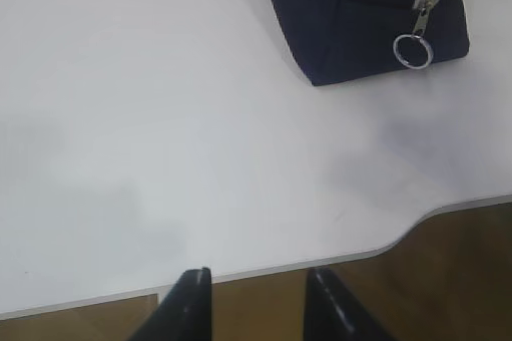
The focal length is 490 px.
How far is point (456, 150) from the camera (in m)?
0.390
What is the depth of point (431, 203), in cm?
37.1
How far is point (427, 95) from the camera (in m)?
0.415
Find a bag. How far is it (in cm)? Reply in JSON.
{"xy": [362, 13], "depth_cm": 34.9}
